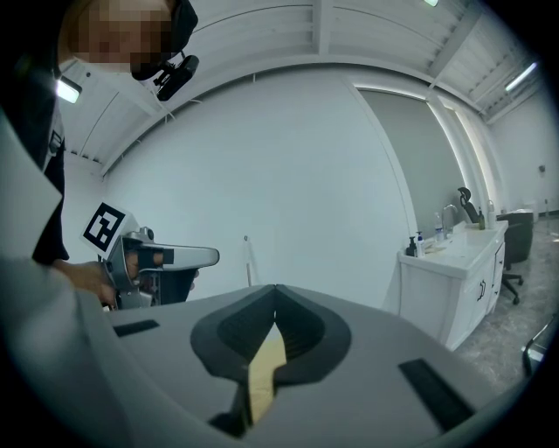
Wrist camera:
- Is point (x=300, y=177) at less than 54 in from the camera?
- Yes
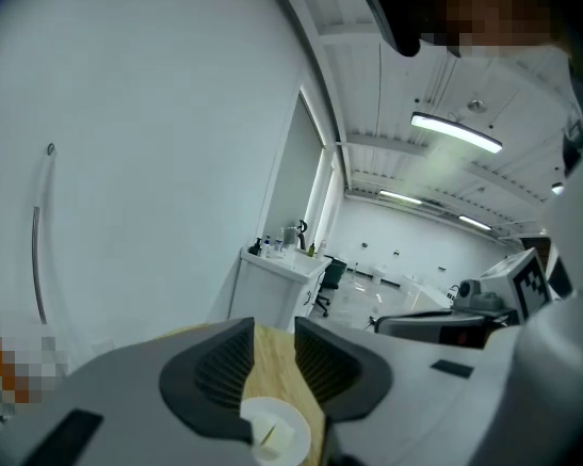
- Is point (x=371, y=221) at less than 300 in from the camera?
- Yes
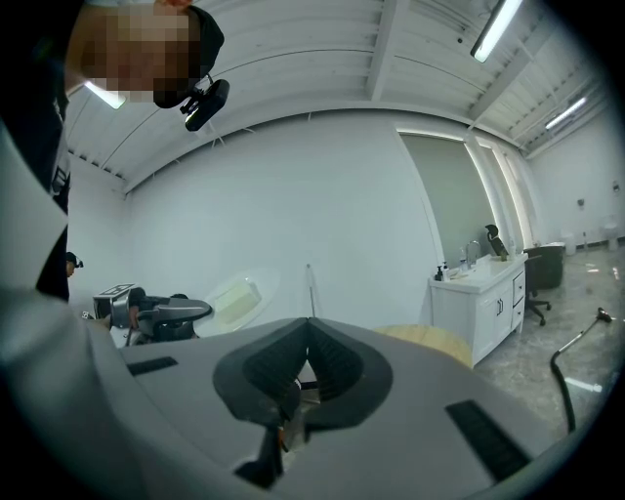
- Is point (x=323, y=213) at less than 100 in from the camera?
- Yes
